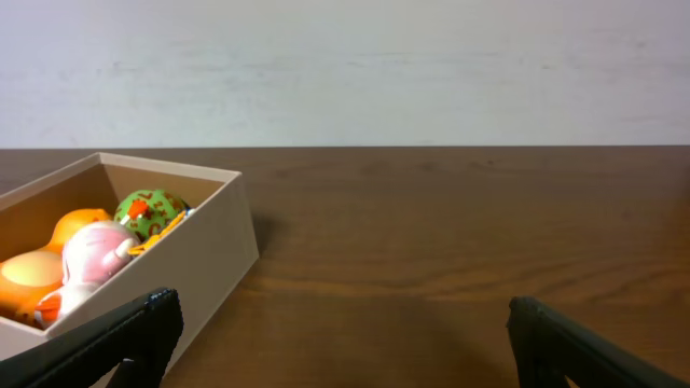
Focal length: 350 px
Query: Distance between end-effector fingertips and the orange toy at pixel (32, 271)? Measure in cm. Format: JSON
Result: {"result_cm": 30.6}
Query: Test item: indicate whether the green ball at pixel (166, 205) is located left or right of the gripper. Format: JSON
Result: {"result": "left"}
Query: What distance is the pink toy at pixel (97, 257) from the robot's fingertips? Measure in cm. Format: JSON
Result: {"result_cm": 25.5}
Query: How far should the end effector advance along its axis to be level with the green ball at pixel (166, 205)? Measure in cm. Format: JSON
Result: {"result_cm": 22.6}
